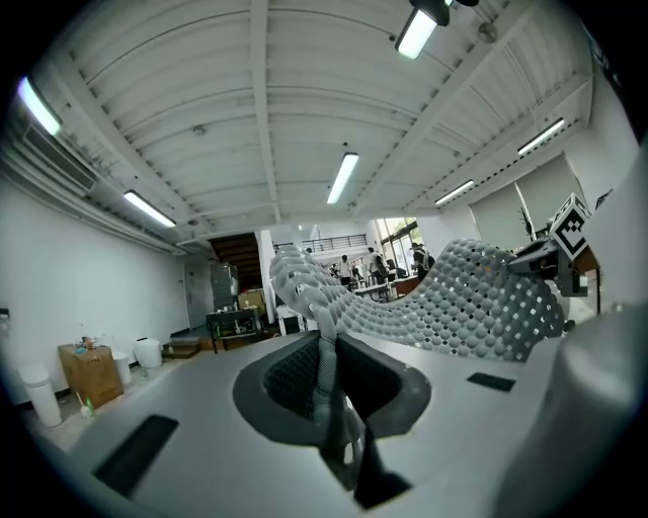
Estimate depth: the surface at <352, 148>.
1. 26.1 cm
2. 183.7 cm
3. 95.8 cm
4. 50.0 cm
2.
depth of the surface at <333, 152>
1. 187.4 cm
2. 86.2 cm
1.
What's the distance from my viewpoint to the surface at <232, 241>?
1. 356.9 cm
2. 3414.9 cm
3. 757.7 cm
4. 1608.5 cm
1.
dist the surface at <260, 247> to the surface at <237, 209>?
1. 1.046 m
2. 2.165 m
1.
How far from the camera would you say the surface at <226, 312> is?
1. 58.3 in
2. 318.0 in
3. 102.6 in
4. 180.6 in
3.
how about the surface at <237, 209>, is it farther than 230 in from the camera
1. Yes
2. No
2.
